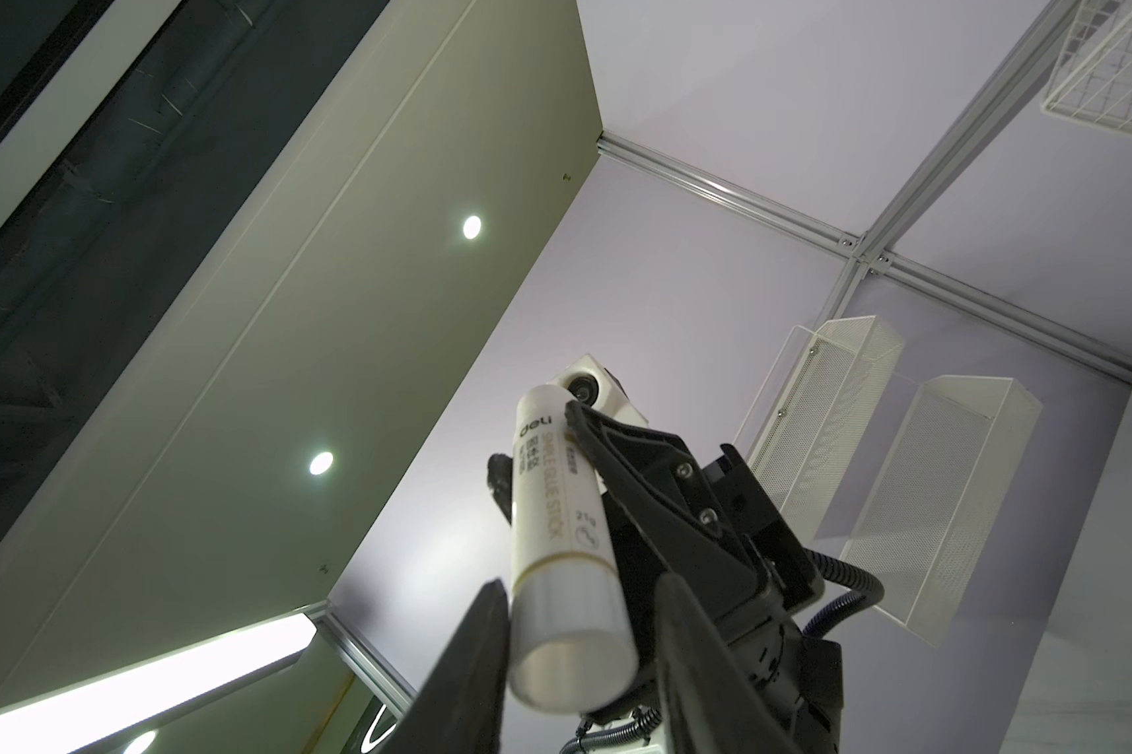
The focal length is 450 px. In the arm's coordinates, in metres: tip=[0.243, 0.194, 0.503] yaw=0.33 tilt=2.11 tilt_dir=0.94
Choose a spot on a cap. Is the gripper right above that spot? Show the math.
Cap: pixel (568, 647)
Where the gripper would land: (581, 602)
Gap right in the image ≈ -0.008 m
Gap up in the image ≈ -0.010 m
Image right, in the arm's axes = (cos(yaw), sin(yaw)) = (cos(0.33), sin(0.33)) = (0.946, 0.324)
Image up, in the arm's axes = (-sin(yaw), cos(yaw)) = (-0.324, 0.946)
Move = gap right · image right + gap up · image up = -0.008 · (0.946, 0.324) + (-0.010) · (-0.324, 0.946) = (-0.004, -0.012) m
Goal = tip + move = (0.243, 0.194) + (-0.004, -0.012) = (0.239, 0.182) m
Distance to move = √((-0.004)² + (-0.012)²) = 0.013 m
Lined up (within 0.02 m)? 0.013 < 0.02, so yes
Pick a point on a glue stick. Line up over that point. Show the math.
Glue stick: pixel (555, 511)
Where the gripper would land: (581, 602)
Gap right in the image ≈ 0.011 m, after correcting for the viewing angle (in raw pixels, the point is left of the landing spot)
Gap up in the image ≈ 0.001 m
Image right, in the arm's axes = (cos(yaw), sin(yaw)) = (cos(0.33), sin(0.33)) = (0.946, 0.324)
Image up, in the arm's axes = (-sin(yaw), cos(yaw)) = (-0.324, 0.946)
Move = gap right · image right + gap up · image up = 0.011 · (0.946, 0.324) + 0.001 · (-0.324, 0.946) = (0.010, 0.005) m
Goal = tip + move = (0.243, 0.194) + (0.010, 0.005) = (0.253, 0.199) m
Distance to move = √(0.010² + 0.005²) = 0.011 m
Lined up already (within 0.02 m)? 0.011 < 0.02, so yes
